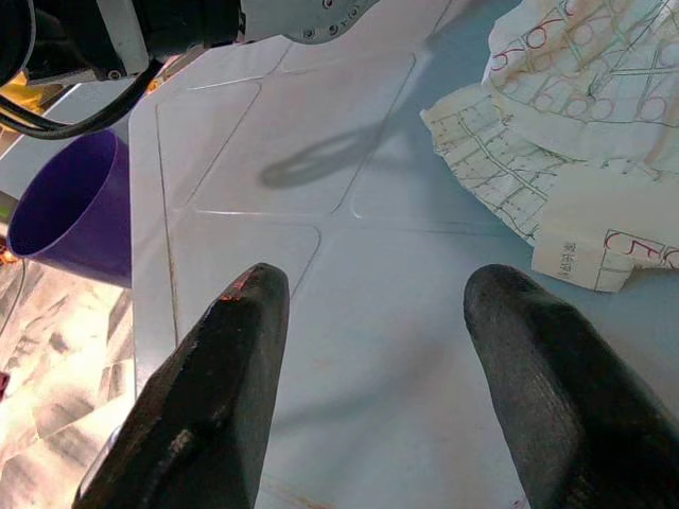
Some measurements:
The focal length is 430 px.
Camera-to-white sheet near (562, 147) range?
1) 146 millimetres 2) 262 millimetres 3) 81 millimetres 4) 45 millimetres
1

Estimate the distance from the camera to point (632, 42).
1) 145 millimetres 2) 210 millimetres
1

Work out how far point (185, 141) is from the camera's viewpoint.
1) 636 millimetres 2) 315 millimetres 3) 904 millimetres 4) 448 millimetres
2

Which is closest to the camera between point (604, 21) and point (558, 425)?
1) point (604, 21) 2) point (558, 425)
2

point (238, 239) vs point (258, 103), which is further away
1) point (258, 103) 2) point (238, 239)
1

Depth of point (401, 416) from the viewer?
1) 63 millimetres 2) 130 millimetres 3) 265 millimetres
2

